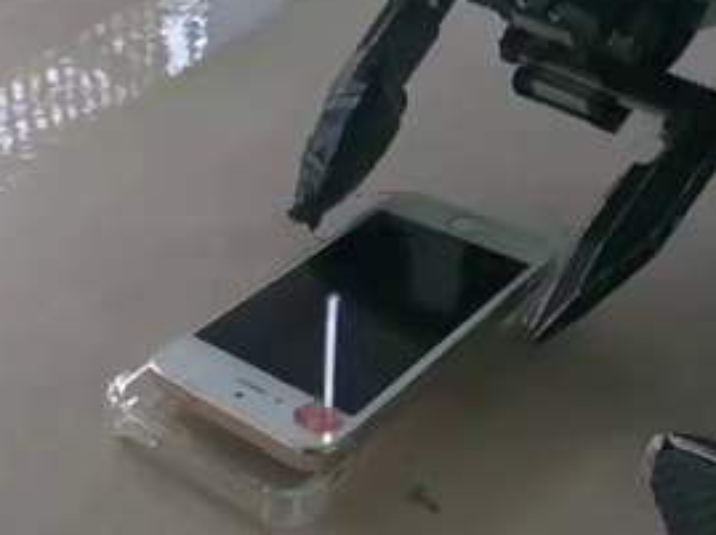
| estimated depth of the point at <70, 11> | 47.0 cm |
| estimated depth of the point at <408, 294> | 29.3 cm |
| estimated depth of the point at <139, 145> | 37.0 cm |
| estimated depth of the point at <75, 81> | 40.9 cm |
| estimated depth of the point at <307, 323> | 27.8 cm |
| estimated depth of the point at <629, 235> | 28.4 cm |
